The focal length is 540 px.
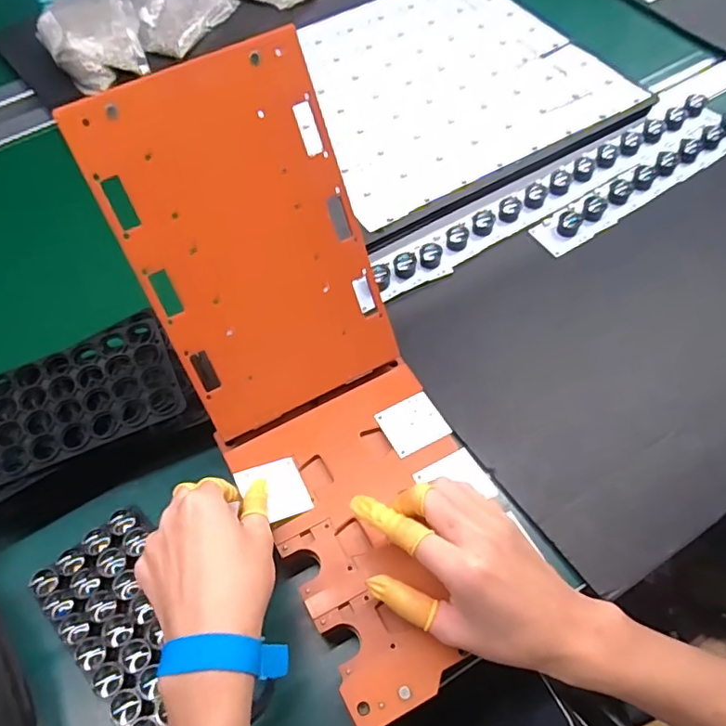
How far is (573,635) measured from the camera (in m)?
0.305

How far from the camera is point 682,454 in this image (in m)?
0.447

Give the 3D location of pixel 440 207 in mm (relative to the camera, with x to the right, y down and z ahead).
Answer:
(79, -155, 605)

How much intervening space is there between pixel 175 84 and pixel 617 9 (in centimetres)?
71.6

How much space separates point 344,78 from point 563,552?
0.614 metres

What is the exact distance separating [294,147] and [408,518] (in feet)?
0.855

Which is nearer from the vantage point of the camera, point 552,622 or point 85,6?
point 552,622

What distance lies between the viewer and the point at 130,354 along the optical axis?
0.442 metres

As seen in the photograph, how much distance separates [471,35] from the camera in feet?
2.524

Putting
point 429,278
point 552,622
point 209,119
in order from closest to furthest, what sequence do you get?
point 552,622
point 209,119
point 429,278

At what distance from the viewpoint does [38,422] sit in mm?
412

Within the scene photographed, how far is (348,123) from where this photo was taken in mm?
682

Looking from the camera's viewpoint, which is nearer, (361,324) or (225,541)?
(225,541)

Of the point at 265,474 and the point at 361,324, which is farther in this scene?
the point at 361,324

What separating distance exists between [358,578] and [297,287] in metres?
0.217

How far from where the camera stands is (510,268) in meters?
0.569

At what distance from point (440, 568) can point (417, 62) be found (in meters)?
0.646

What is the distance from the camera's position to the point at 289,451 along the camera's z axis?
0.422 metres

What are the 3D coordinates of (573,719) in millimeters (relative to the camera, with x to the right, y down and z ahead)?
(197, 333, 467)

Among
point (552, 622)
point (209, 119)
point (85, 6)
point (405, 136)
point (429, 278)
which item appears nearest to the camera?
point (552, 622)

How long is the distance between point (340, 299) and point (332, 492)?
14.8cm

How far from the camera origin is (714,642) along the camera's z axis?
821mm

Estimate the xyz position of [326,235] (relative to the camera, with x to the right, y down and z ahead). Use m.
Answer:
(-0.028, -0.089, 0.416)
